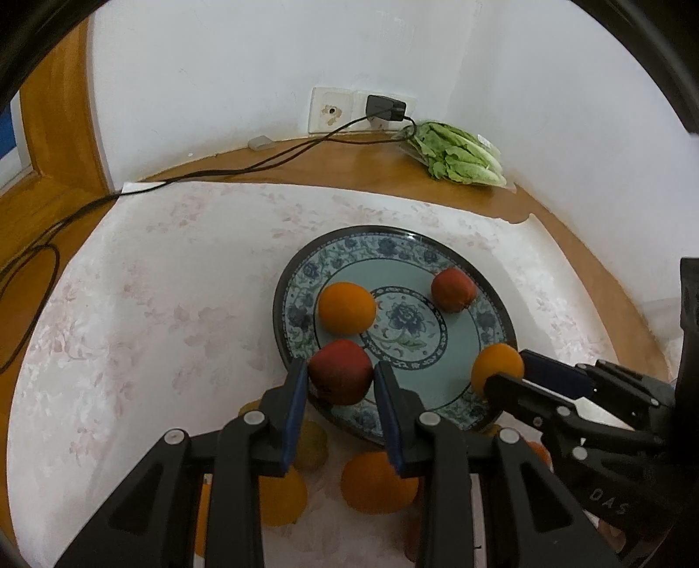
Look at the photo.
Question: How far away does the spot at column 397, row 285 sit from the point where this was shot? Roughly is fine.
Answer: 20 centimeters.

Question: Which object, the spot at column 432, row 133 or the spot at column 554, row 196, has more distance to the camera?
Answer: The spot at column 554, row 196.

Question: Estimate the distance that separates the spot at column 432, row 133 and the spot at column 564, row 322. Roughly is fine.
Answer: 36 centimeters.

